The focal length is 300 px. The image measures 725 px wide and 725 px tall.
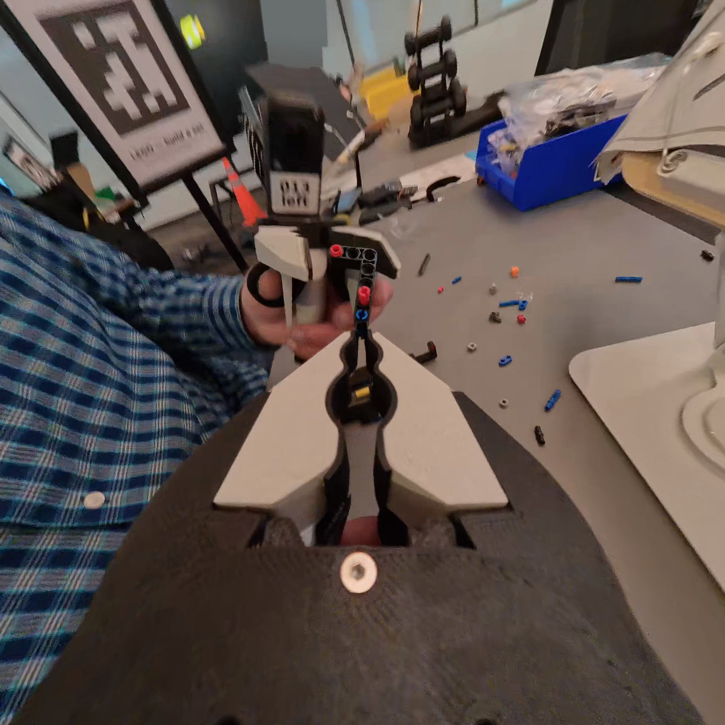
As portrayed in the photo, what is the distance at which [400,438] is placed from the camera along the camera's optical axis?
0.078 metres

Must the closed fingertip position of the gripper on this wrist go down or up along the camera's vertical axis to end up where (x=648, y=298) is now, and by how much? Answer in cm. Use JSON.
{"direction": "up", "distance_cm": 5.6}

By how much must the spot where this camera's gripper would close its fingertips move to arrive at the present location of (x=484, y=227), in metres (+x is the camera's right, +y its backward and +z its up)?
(0.217, -0.392, 0.226)

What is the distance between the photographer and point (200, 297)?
33.9 centimetres

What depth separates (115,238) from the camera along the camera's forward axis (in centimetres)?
132.9

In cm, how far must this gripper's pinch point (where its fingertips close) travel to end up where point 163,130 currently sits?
72.1

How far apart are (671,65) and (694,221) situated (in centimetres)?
25.0

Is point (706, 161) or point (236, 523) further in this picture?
point (706, 161)

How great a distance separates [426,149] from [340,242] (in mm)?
1121

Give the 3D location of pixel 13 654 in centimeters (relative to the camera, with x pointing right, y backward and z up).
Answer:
(-17.7, -15.4, -14.8)

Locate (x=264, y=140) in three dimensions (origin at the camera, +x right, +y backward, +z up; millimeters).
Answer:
(-72, -223, 163)

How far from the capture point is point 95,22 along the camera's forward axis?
0.483 meters

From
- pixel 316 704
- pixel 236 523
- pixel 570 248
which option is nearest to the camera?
pixel 316 704

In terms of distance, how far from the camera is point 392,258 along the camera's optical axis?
153 mm

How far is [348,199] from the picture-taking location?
0.880 metres

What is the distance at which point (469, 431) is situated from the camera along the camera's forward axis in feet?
0.265

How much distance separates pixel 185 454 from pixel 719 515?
382 millimetres

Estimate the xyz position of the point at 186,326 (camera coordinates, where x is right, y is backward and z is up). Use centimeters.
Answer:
(-20.2, -34.9, 4.1)

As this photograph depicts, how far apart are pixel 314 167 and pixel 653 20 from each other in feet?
4.596

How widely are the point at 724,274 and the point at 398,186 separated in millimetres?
799

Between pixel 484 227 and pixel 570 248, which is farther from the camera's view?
pixel 484 227

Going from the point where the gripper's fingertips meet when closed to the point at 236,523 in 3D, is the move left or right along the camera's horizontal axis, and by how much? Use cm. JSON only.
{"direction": "left", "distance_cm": 2.5}

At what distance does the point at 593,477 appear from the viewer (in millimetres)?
236

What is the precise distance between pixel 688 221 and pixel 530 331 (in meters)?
0.280

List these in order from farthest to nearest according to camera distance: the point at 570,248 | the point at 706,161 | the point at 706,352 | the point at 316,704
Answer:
the point at 570,248 → the point at 706,352 → the point at 706,161 → the point at 316,704

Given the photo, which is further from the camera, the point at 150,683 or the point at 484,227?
the point at 484,227

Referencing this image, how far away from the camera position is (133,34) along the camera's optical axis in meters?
0.516
